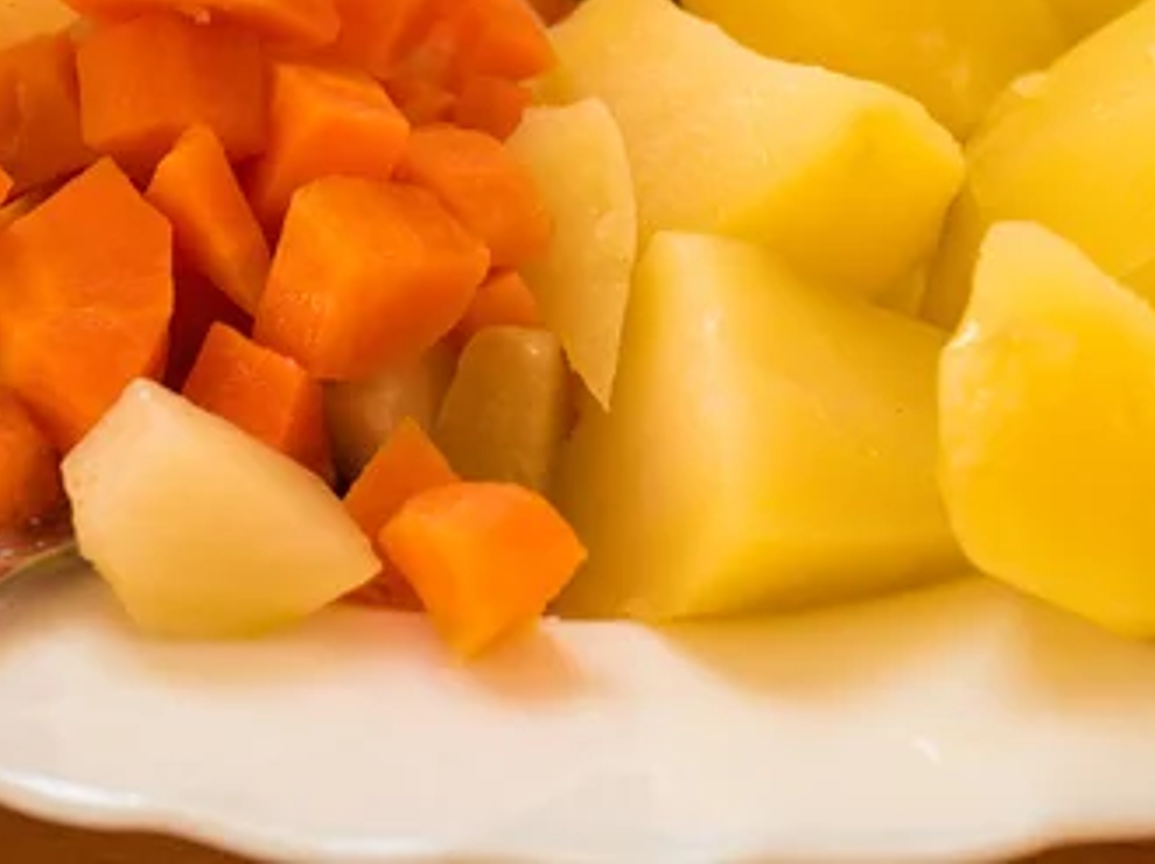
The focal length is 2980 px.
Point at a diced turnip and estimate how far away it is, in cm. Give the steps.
Pixel: (208, 522)
Edge pixels: (71, 452), (344, 592)
Size in the image = sqrt((344 - 71)^2 + (592 - 452)^2) = 307 px
Physical size ≈ 2.8 cm
Depth = focal length * physical size / size in the image = 2980 * 2.8 / 307 = 27.2 cm
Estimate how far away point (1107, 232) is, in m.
0.29
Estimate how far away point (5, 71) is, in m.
0.31
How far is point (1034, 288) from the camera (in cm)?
26.4
